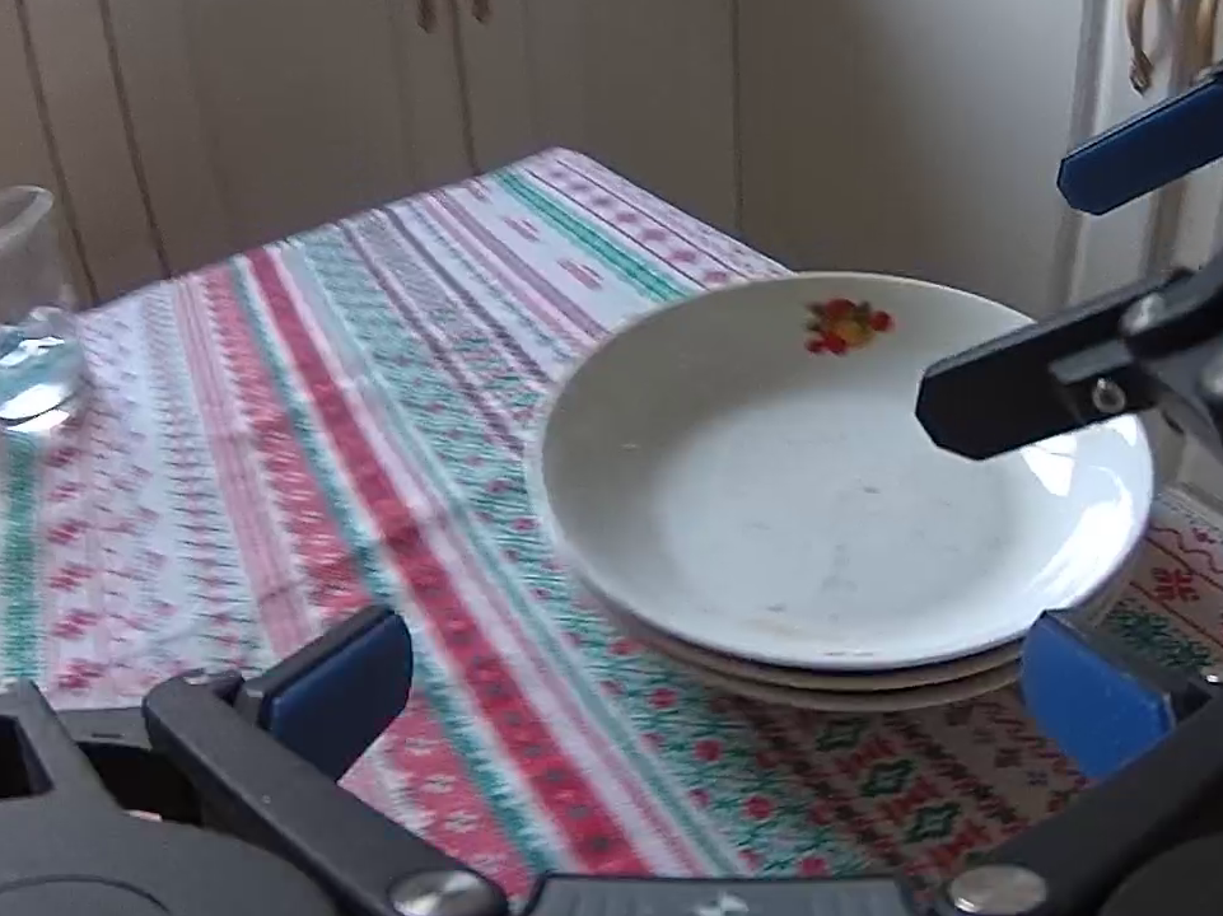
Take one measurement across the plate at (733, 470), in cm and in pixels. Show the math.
True size ≈ 17.8 cm
Edges: (528, 473), (1153, 473)
Size in pixels = 1153 - 528 = 625 px
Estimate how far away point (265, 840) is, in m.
0.070
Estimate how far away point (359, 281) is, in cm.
47.5
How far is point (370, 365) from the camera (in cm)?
40.4
